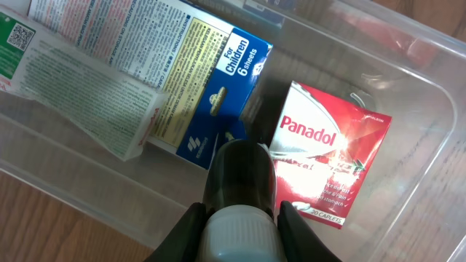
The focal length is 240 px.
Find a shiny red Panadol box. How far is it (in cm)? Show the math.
Location: (329, 135)
Endpoints: (273, 139), (366, 173)
Size in the image = √((366 - 273)² + (173 - 139)²) = 99 px
True size ≈ 6.5 cm
Distance = focal length · true size / size in the image = 240 · 6.5 / 99 = 15.8 cm
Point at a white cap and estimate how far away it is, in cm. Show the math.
Location: (240, 239)
Endpoints: (202, 233), (278, 233)
Size in the image = 278 - 202 = 76 px
True size ≈ 2.3 cm
Distance = focal length · true size / size in the image = 240 · 2.3 / 76 = 7.3 cm
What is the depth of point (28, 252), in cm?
23.9
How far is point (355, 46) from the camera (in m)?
0.18
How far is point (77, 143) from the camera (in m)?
0.22
